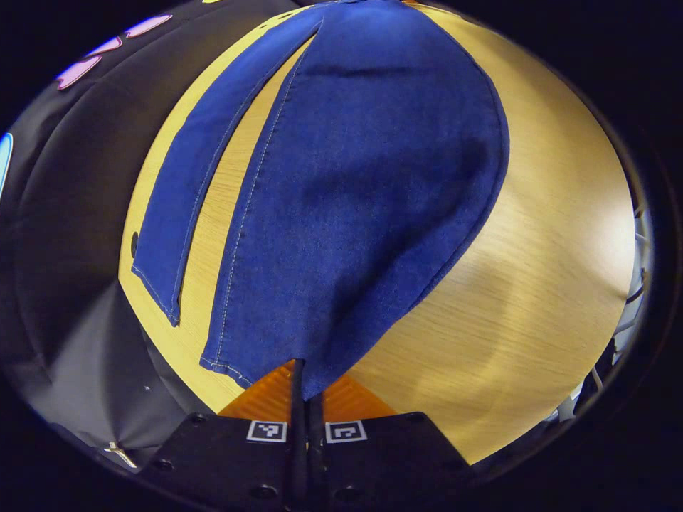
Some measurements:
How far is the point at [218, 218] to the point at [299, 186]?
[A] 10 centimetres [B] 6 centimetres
A
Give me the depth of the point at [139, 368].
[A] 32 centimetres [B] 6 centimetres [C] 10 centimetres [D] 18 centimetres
A
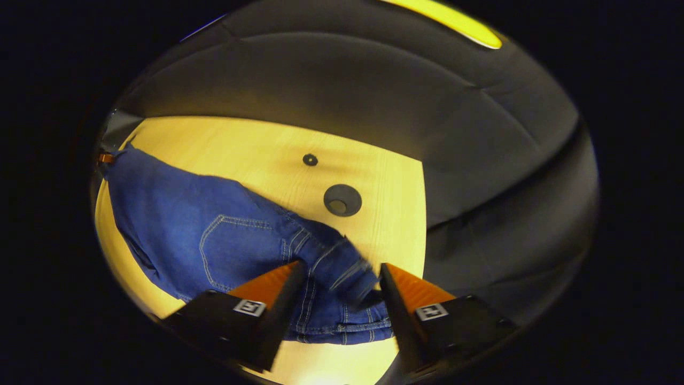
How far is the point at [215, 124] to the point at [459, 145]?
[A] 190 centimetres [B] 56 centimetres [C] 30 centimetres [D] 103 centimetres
B
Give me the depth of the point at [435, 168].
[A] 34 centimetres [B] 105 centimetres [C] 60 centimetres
A
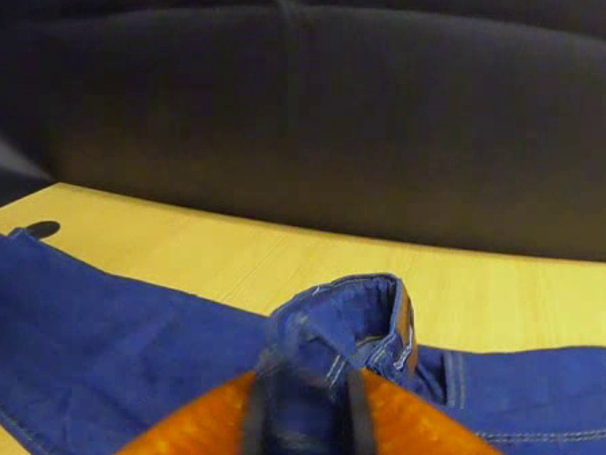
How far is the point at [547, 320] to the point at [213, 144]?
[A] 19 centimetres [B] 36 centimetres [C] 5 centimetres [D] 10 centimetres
B
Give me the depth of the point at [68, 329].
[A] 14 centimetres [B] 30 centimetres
B
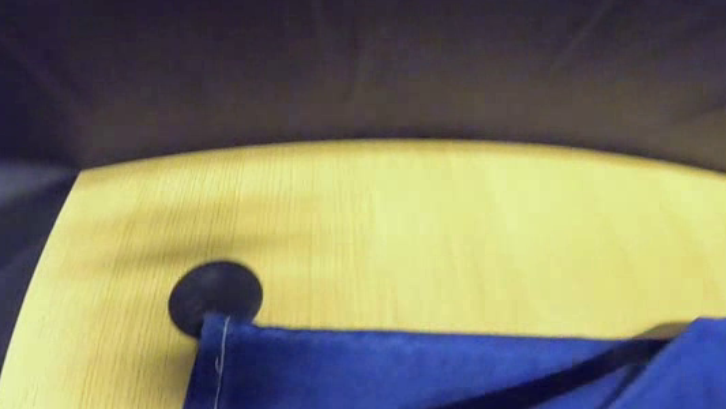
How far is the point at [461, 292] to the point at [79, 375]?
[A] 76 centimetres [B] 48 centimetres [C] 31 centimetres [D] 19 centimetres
D
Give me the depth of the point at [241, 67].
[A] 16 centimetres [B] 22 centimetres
B
